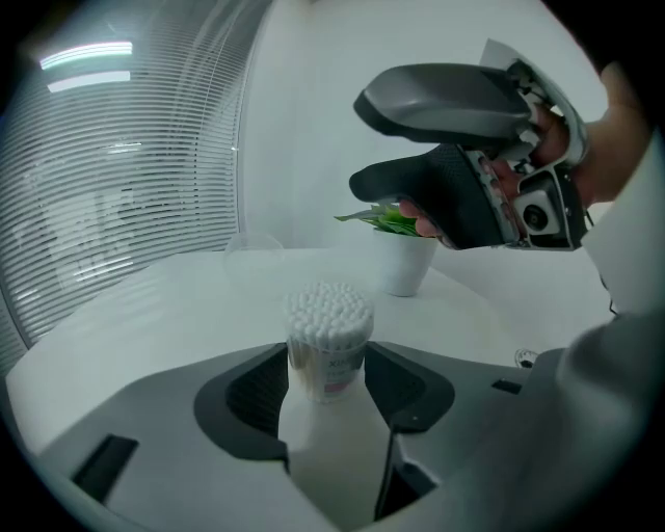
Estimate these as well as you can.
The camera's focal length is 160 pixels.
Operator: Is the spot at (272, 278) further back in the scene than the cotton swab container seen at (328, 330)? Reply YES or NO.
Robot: YES
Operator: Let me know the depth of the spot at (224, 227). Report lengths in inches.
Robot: 23.9 inches
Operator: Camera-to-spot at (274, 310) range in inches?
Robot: 8.0 inches
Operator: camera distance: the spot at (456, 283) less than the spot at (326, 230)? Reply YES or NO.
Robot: YES
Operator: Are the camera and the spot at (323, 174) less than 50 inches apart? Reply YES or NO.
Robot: YES
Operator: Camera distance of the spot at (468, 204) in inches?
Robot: 3.6 inches
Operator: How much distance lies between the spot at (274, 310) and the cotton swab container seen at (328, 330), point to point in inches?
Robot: 6.1 inches
